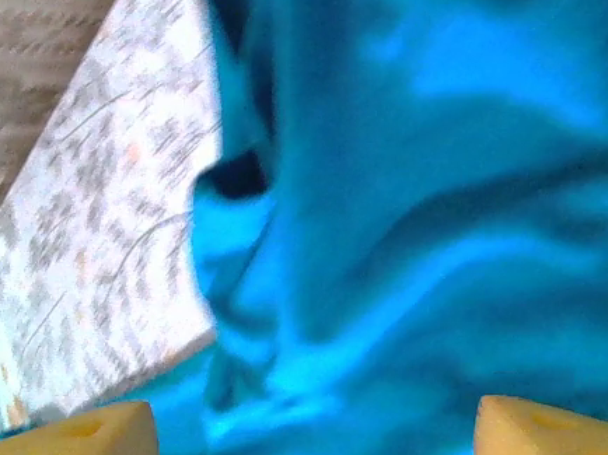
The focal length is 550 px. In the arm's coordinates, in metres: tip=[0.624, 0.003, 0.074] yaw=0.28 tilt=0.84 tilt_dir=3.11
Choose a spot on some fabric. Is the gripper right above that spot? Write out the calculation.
Fabric: pixel (475, 192)
Where the gripper would land: (473, 335)
Error right in the image ≈ 0.000 m
Error up in the image ≈ 0.034 m
Image right, in the arm's axes = (cos(yaw), sin(yaw)) = (cos(0.28), sin(0.28)) = (0.961, 0.276)
Image up, in the arm's axes = (-sin(yaw), cos(yaw)) = (-0.276, 0.961)
Move = error right · image right + error up · image up = 0.000 · (0.961, 0.276) + 0.034 · (-0.276, 0.961) = (-0.009, 0.033) m
Goal = tip + move = (0.624, 0.003) + (-0.009, 0.033) = (0.615, 0.036) m
Length of the move = √((-0.009)² + 0.033²) = 0.034 m
Lined up (within 0.02 m)? 0.034 ≥ 0.02, so no
